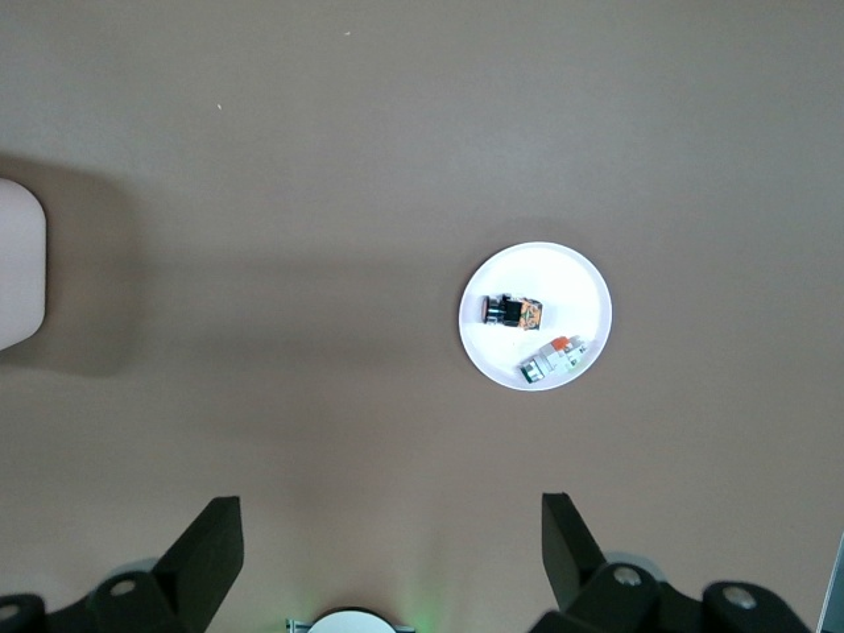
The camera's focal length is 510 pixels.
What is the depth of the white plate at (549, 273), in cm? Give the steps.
True size ≈ 18.5 cm
Edges: (459, 316), (611, 316)
Size in the image = 611 - 459 = 152 px
Distance from the camera = focal length × true size / size in the image = 510 × 18.5 / 152 = 62.1 cm
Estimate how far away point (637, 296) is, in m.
0.627
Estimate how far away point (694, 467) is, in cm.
67.7
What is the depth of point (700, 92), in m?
0.575
